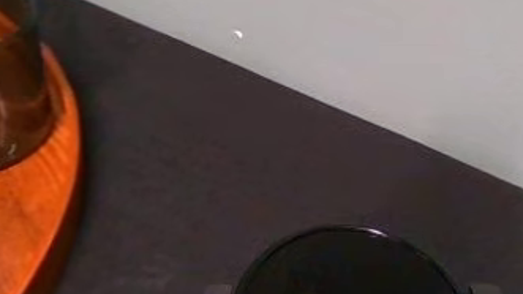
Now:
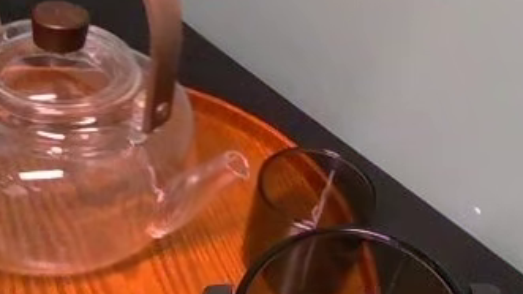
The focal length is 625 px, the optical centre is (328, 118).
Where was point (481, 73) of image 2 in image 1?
out of view
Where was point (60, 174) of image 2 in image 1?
out of view
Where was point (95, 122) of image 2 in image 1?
out of view
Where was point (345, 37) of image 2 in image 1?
out of view
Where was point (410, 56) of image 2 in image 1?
out of view
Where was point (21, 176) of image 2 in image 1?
out of view
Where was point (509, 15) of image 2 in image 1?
out of view
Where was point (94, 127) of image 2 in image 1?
out of view
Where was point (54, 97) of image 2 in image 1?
out of view
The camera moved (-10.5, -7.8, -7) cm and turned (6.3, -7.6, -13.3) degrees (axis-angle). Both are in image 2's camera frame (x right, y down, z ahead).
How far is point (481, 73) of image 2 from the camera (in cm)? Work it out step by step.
Match in image 1: out of view, so can't triangulate
Depth ≈ 40.1 cm
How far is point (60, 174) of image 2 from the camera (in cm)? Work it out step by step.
Match in image 1: out of view, so can't triangulate
Depth ≈ 28.7 cm
